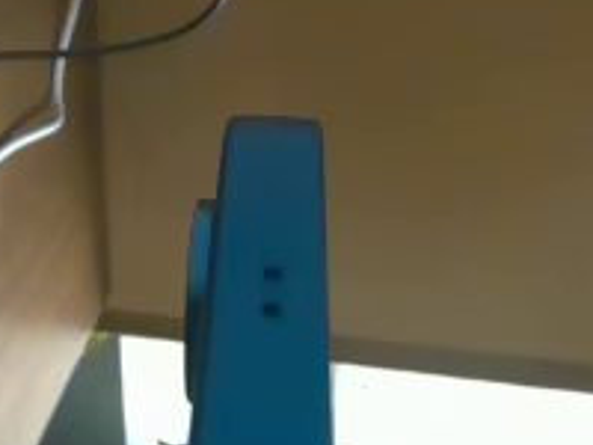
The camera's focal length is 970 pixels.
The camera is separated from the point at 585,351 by 100.9 centimetres.
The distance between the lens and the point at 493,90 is 89.5 centimetres.
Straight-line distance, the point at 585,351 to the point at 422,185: 25.1 centimetres.
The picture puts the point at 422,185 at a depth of 94.6 centimetres.
